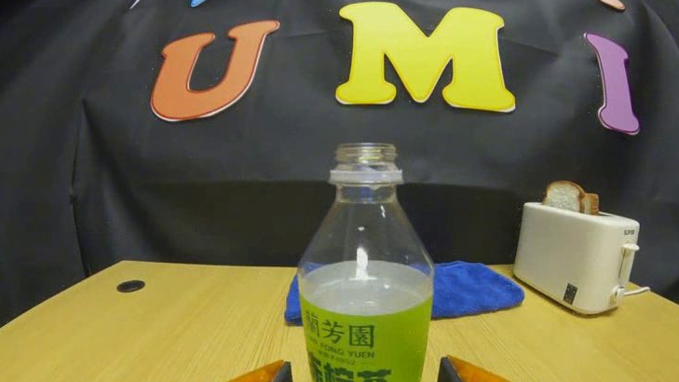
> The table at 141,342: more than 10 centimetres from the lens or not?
yes
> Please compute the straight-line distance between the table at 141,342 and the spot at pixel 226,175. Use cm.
around 33.7 centimetres
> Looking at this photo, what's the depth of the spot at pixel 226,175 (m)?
around 0.493 metres
